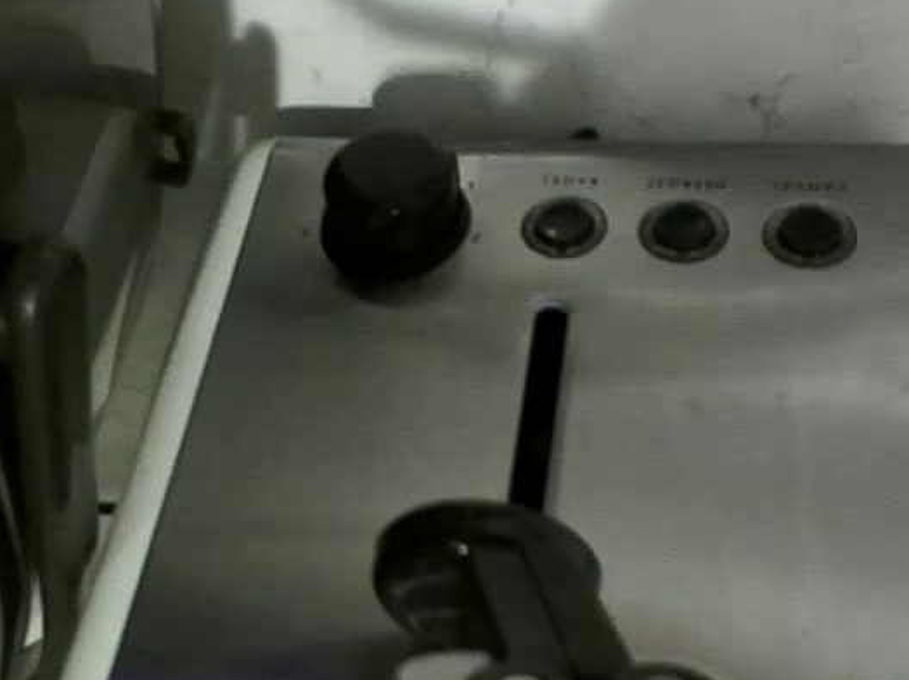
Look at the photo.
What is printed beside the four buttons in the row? There are only three buttons
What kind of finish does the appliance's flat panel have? Brushed metal
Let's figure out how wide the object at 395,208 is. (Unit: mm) 29
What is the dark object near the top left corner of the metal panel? A control knob
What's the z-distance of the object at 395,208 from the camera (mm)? 243
